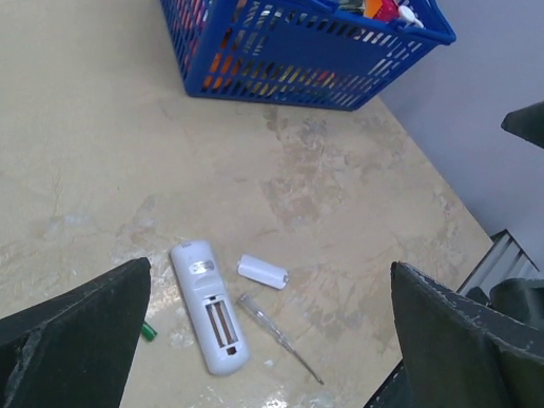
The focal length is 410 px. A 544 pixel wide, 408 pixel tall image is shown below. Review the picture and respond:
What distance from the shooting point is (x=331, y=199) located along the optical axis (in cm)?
61.1

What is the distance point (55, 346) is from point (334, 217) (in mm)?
525

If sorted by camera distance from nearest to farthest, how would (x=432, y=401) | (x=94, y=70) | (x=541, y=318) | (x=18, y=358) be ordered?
(x=18, y=358) < (x=432, y=401) < (x=541, y=318) < (x=94, y=70)

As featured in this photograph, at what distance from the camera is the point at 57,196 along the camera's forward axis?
0.430 m

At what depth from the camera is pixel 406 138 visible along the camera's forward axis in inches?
30.97

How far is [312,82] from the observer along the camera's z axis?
623 millimetres

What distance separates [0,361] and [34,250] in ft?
1.208

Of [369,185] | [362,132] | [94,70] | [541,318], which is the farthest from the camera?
[362,132]

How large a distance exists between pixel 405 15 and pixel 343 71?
0.394ft

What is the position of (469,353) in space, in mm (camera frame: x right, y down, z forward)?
(41, 31, 82)

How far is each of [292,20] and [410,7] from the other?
0.286 metres

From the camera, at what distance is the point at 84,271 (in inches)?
16.01

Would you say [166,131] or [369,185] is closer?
[166,131]

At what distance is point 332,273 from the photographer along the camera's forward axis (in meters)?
0.544

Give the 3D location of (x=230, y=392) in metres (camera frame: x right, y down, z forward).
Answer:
(-0.041, 0.188, 0.412)

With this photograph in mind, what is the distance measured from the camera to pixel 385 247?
61.4 centimetres

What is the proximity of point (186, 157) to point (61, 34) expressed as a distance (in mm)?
226

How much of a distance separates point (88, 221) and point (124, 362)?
339mm

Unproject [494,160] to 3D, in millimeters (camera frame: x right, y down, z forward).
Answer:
(410, -79, 732)

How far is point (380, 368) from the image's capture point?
1.657 feet

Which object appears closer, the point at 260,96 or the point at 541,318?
the point at 541,318

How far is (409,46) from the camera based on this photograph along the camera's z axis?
1.939 ft
